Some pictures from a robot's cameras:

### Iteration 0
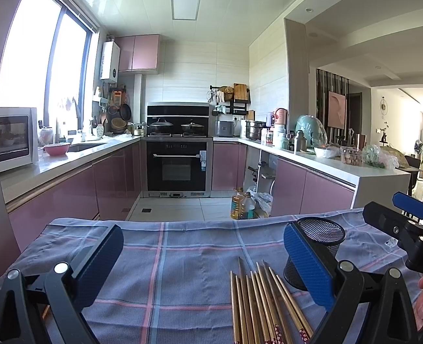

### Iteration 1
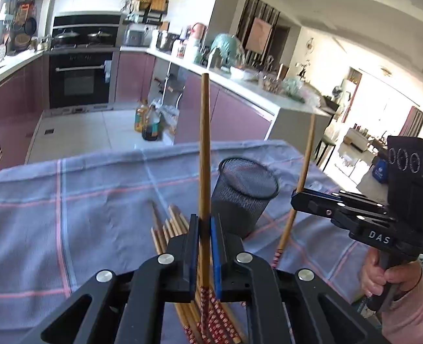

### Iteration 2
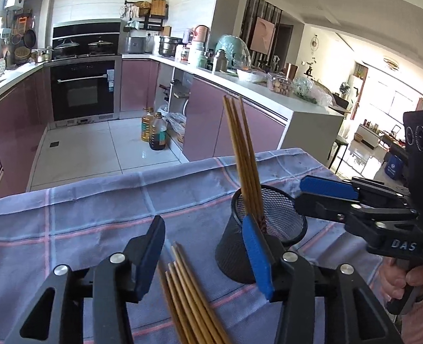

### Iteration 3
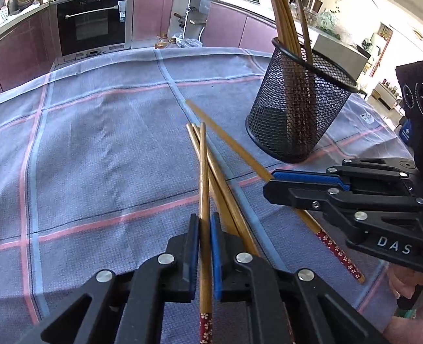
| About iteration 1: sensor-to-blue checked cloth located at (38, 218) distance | 0.20 m |
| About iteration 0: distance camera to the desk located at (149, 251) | 0.35 m |
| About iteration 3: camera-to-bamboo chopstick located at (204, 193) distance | 0.14 m |
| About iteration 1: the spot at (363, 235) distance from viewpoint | 0.12 m |
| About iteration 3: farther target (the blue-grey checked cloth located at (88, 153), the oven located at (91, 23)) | the oven |
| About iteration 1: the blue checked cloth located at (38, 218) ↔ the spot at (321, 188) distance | 0.61 m |
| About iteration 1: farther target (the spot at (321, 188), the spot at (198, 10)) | the spot at (198, 10) |
